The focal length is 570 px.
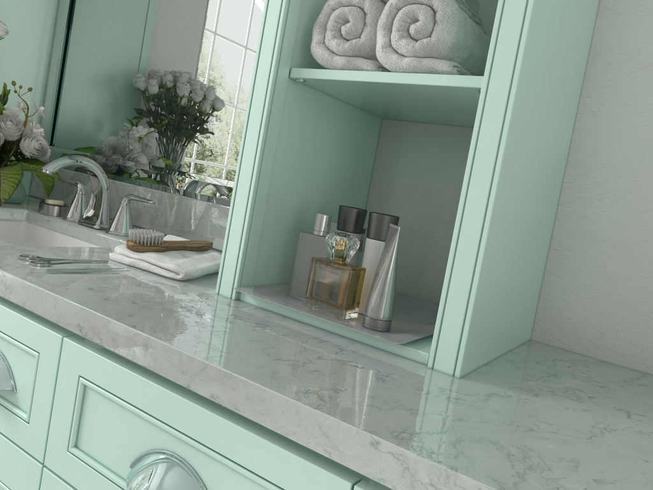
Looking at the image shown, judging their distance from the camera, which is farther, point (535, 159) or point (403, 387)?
point (535, 159)

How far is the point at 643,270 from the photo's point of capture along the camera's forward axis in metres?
1.09

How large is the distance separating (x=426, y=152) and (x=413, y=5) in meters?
0.46

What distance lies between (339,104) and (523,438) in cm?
81

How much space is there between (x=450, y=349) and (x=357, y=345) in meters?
0.15

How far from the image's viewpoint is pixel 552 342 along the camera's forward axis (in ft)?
3.85

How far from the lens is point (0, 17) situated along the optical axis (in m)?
2.03

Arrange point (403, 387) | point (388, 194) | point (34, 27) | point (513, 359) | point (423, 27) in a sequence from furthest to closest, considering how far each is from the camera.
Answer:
point (34, 27) > point (388, 194) > point (513, 359) > point (423, 27) > point (403, 387)

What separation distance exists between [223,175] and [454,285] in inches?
39.9

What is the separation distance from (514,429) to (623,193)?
653mm

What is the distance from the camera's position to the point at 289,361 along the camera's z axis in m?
0.77

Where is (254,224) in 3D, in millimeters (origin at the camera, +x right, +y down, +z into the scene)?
(-136, 7, 1073)

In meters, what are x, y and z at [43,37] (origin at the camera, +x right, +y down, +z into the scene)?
(-1.09, -0.70, 2.16)

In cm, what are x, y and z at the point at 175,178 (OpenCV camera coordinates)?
(-48, -14, 178)

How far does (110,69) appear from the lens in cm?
201

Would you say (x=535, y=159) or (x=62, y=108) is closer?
(x=535, y=159)

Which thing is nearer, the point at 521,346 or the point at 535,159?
the point at 535,159

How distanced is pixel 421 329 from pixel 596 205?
463 mm

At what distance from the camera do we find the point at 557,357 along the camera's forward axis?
3.54ft

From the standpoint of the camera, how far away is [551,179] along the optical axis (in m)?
1.09

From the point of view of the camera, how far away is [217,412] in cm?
71

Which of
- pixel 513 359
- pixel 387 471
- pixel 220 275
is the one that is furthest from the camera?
pixel 220 275

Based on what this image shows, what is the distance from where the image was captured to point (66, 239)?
1708 millimetres
